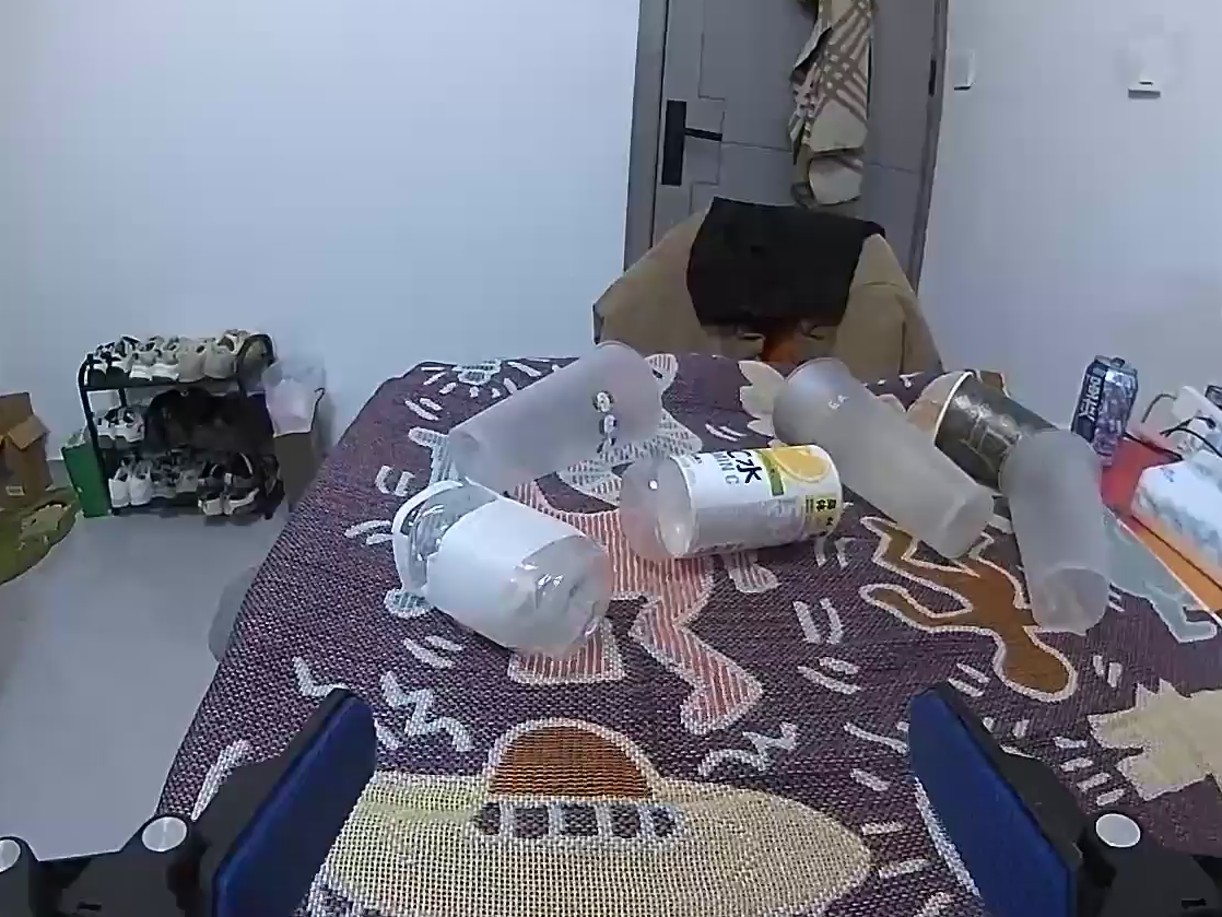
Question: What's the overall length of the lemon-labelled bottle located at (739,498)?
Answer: 14.0 centimetres

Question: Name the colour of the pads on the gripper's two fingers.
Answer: Dark blue

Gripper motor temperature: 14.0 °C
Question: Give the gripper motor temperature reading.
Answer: 14.0 °C

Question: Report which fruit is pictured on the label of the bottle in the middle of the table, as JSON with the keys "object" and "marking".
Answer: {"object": "bottle", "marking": "lemon slice"}

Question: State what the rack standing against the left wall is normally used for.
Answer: It is used for storing shoes.

